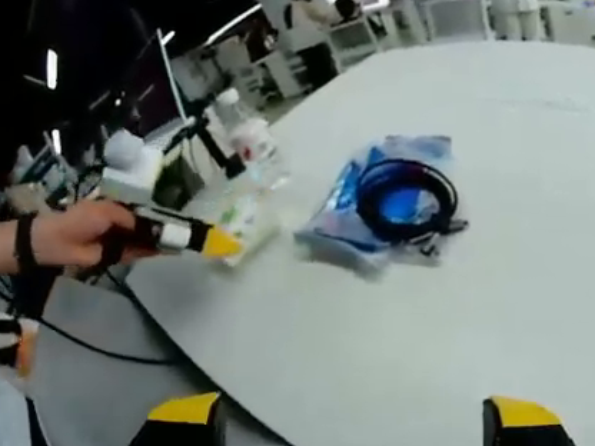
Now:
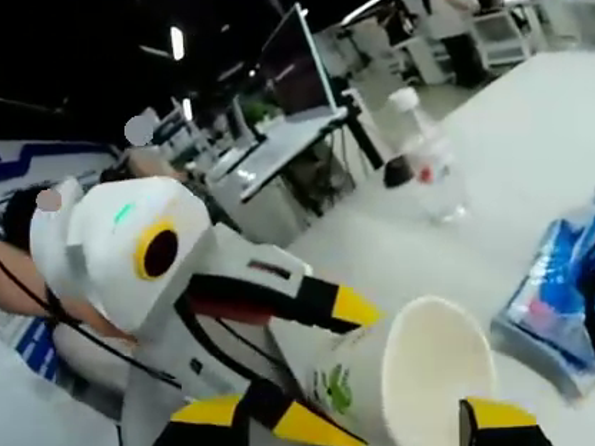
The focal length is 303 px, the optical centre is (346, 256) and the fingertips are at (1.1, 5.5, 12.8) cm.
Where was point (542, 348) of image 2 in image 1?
[337, 243]
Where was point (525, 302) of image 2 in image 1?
[321, 217]
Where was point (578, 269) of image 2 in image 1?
[356, 185]
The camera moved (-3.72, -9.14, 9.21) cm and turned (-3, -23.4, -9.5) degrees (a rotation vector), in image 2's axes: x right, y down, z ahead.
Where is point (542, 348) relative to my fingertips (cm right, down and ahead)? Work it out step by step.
In image 1: (337, 243)
Lens distortion: too large to triangulate
Depth by eye ≈ 18.7 cm
Right of the camera ≈ 14.8 cm
Down from the camera ≈ 6.9 cm
Offset = (right, down, depth) − fingertips = (14.8, 6.9, 18.7) − (1.1, 5.5, 12.8) = (13.7, 1.4, 5.9) cm
Between the fingers? no
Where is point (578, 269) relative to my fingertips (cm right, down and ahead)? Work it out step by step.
In image 1: (356, 185)
Lens distortion: large, but it mostly cancels out here
Without the rotation = (356, 185) rotated by (3, 23.4, 9.5) degrees = (505, 173)
Disparity in y = 173 − 269 = -96 px
Pixels from centre = 173 − 256 = -83 px
Depth = (focal length × move down − pixels from centre × move ahead) ÷ disparity = (303 × (-9.14) − (-83) × 9.21) ÷ (-96) = (-2769.42 − (-764.43)) ÷ (-96) = -2004.99 ÷ (-96) = 20.9 cm
Right of the camera ≈ 20.4 cm
Down from the camera ≈ 1.1 cm
Offset = (right, down, depth) − fingertips = (20.4, 1.1, 20.9) − (1.1, 5.5, 12.8) = (19.3, -4.4, 8.1) cm
Between the fingers? no
